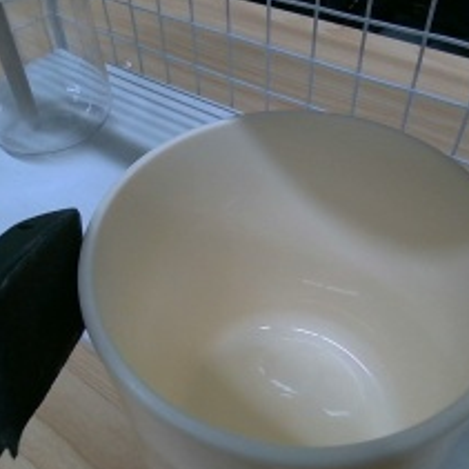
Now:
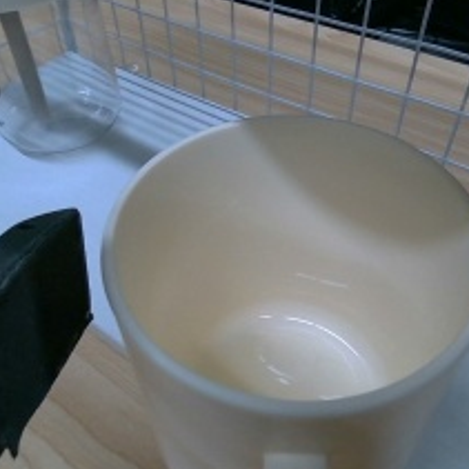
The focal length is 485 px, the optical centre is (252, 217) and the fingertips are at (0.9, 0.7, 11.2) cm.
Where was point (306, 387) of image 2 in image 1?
[310, 402]
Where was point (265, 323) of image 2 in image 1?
[265, 334]
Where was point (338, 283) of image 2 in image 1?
[348, 290]
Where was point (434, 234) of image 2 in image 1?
[455, 242]
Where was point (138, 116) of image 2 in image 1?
[131, 114]
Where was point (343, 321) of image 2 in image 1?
[352, 333]
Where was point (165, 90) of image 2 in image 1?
[159, 87]
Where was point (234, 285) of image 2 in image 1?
[233, 296]
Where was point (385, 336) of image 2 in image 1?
[398, 352]
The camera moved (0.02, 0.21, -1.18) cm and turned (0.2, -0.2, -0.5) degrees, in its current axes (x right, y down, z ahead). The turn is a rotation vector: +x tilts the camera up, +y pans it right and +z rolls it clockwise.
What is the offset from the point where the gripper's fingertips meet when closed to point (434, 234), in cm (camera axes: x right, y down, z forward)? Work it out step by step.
Same point in image 1: (455, 242)
Lens distortion: small
Without the rotation = (455, 242) rotated by (-0.2, 0.2, 0.5) degrees = (457, 246)
Shift in x = 457 − 434 = 23 px
Pixels from centre = 457 − 252 = 205 px
Depth = (focal length × move right − pixels from centre × move ahead) ÷ shift = (485 × 0.02 − 205 × (-1.18)) ÷ 23 = (9.7 − (-241.9)) ÷ 23 = 251.6 ÷ 23 = 10.9 cm
Right of the camera = (x − centre x) × depth ÷ focal length = (434 − 252) × 10.9 ÷ 485 = 4.1 cm
Down from the camera = (y − centre y) × depth ÷ focal length = (234 − 217) × 10.9 ÷ 485 = 0.4 cm
Offset = (right, down, depth) − fingertips = (4.1, 0.4, 10.9) − (0.9, 0.7, 11.2) = (3.2, -0.3, -0.3) cm
Between the fingers? maybe
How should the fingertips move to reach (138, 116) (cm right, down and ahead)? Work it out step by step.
Same point in image 1: (131, 114)
Lens distortion: small
Without the rotation = (131, 114) rotated by (-0.2, 0.2, 0.5) degrees = (134, 115)
Shift in x = 134 − 138 = -4 px, too small to triangulate
Estimated depth ≈ 29.3 cm
Right of the camera = (x − centre x) × depth ÷ focal length = (138 − 252) × 29.3 ÷ 485 = -6.9 cm
Down from the camera = (y − centre y) × depth ÷ focal length = (116 − 217) × 29.3 ÷ 485 = -6.1 cm
Offset = (right, down, depth) − fingertips = (-6.9, -6.1, 29.3) − (0.9, 0.7, 11.2) = (-7.8, -6.8, 18.1) cm
Between the fingers? no
